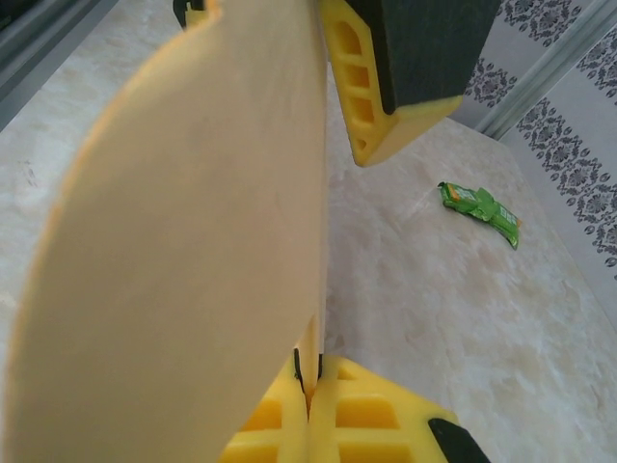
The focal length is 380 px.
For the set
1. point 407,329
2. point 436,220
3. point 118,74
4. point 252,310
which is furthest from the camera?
point 436,220

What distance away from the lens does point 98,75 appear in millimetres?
362

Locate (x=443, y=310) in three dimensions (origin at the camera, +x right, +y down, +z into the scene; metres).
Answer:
(0.133, 0.073, 0.373)

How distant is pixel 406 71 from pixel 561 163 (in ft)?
2.179

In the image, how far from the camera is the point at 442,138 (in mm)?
638

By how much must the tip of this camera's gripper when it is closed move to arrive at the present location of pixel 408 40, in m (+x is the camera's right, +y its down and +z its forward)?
(0.026, -0.088, 0.008)

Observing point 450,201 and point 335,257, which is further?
point 450,201

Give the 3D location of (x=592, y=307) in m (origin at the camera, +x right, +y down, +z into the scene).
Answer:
(0.383, 0.097, 0.506)

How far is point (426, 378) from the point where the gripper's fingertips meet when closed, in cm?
25.4

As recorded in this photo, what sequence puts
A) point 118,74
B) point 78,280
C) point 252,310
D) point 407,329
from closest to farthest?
point 78,280 → point 252,310 → point 407,329 → point 118,74

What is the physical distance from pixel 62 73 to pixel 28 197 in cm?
15.1

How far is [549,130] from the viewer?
0.669 m

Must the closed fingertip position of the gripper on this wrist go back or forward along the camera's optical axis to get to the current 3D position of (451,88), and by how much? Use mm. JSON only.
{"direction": "forward", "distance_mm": 28}

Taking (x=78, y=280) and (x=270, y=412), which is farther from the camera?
(x=270, y=412)

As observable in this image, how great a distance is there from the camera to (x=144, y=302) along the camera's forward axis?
4.4 cm

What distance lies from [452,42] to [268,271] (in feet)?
0.312

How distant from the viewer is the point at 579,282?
53.5cm

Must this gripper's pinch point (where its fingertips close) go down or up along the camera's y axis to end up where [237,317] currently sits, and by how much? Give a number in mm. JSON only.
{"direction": "up", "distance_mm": 23}

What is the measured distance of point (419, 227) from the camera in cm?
44.4

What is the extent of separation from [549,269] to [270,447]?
22.63 inches

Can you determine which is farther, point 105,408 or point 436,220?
point 436,220

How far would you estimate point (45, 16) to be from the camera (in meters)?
0.380

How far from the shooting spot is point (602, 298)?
0.518 metres

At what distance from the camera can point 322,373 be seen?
80 millimetres

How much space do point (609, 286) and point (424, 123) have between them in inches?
21.60

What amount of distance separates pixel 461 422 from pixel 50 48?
1.625 feet

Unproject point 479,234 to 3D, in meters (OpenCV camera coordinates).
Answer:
(0.223, -0.001, 0.494)
